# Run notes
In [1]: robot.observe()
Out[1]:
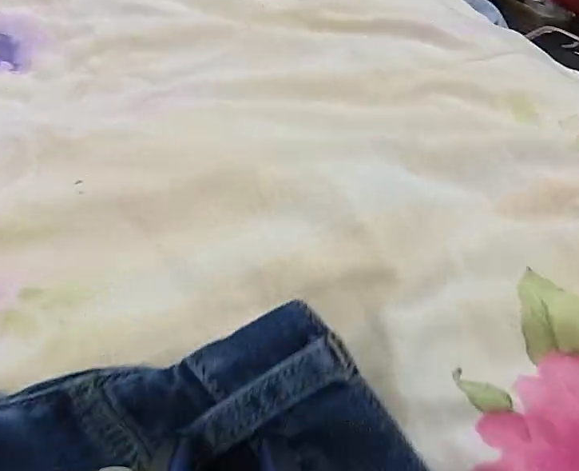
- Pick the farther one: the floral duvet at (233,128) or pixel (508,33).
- Pixel (508,33), it's more distant.
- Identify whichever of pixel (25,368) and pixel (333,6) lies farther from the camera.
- It's pixel (333,6).
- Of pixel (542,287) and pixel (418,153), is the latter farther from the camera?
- Yes
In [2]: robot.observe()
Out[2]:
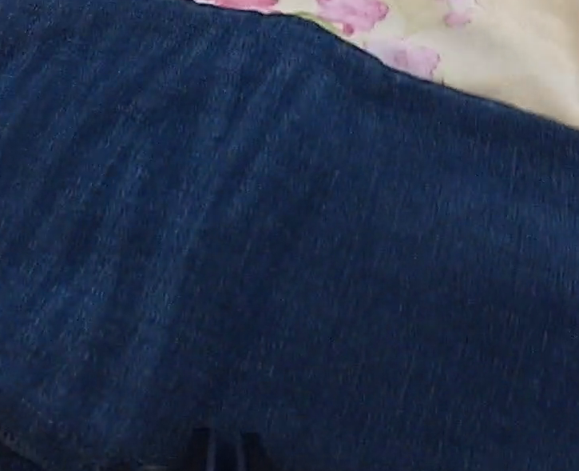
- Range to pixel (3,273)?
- About 17.6 centimetres.
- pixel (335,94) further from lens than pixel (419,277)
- Yes
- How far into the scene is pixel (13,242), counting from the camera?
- Around 18.3 centimetres.
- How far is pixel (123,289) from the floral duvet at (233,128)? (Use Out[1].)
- Roughly 11.4 centimetres.
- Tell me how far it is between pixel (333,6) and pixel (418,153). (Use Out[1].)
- Roughly 17.8 centimetres.
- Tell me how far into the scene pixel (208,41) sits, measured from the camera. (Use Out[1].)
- Around 38.2 centimetres.
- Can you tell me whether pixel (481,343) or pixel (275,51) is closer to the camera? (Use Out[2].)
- The nearer one is pixel (481,343).
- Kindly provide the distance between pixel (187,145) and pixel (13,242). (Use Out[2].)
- Roughly 6.8 centimetres.
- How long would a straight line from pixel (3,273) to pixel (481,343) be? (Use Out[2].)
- Straight line: 15.0 centimetres.
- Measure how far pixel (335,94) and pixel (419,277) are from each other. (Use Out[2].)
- Around 8.1 centimetres.
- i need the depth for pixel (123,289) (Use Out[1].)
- Estimated at 23.4 centimetres.
